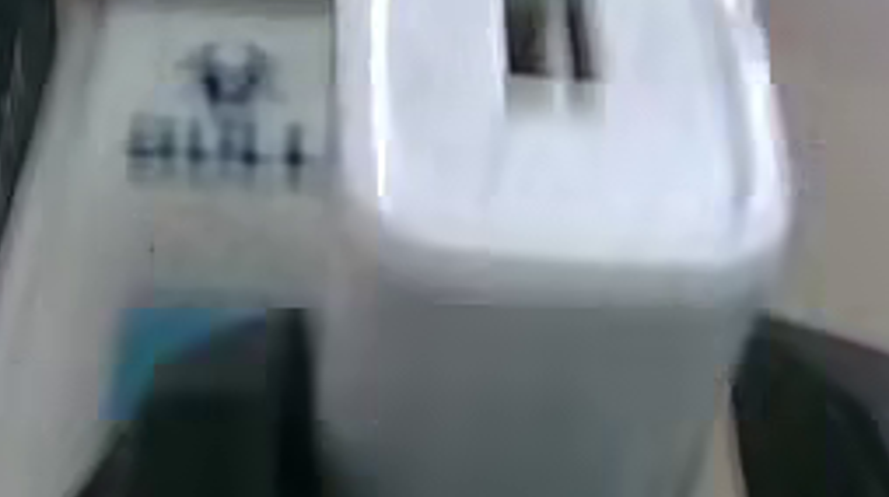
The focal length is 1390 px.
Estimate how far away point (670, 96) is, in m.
0.081
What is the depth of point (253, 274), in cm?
13.2
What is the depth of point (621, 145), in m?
0.078
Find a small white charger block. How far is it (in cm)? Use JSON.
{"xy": [561, 131], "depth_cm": 7.9}
